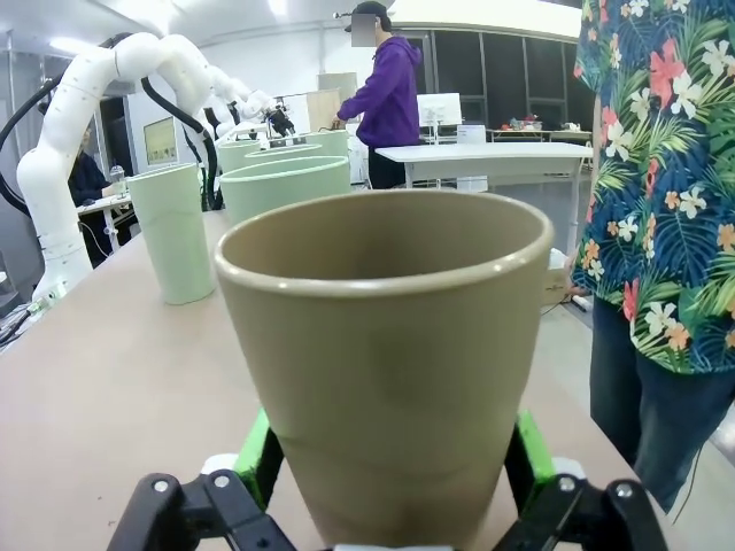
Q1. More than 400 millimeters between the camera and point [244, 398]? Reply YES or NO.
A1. NO

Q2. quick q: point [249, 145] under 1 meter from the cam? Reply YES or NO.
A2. YES

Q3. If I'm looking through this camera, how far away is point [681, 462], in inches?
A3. Depth: 18.0 inches.

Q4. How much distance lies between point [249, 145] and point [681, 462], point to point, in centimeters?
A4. About 96.0 centimeters apart.

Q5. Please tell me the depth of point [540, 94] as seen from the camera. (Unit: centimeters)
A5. About 560.7 centimeters from the camera.

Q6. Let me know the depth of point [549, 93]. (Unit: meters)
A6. Close to 5.602 meters.

